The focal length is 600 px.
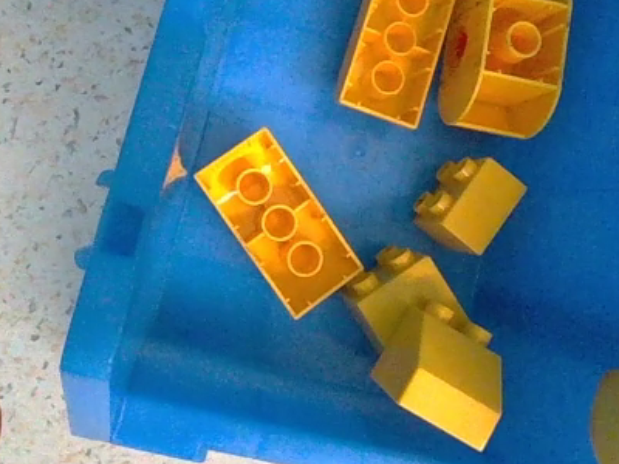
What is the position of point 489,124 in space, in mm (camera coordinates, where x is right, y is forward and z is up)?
(69, 231, 41)

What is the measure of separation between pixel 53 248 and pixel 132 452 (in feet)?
0.279

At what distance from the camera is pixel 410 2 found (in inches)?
8.96

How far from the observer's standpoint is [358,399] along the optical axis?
0.232m

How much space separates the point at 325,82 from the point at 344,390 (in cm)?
12.2

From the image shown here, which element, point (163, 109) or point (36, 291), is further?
point (36, 291)

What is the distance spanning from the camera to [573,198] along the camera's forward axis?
0.205m

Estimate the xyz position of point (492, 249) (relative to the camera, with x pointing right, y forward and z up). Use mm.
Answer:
(72, 243, -7)

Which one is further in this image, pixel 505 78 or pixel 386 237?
pixel 386 237

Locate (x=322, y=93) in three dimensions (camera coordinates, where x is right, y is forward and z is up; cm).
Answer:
(0.5, 24.3, 5.7)

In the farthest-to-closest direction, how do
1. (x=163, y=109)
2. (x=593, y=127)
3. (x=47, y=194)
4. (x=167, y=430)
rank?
(x=47, y=194) → (x=593, y=127) → (x=167, y=430) → (x=163, y=109)

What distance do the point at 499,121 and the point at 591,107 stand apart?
0.035 m

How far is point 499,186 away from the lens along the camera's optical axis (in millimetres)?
227

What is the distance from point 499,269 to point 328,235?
68mm

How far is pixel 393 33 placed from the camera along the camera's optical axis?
225 mm

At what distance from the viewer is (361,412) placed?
221 millimetres

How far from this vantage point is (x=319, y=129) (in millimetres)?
243

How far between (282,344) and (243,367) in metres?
0.018

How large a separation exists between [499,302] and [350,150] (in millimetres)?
81

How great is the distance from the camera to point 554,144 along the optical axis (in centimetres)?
22.0

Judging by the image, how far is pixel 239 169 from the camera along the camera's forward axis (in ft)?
0.718

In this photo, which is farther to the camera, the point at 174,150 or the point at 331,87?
the point at 331,87

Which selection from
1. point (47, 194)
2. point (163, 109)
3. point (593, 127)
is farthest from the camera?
point (47, 194)
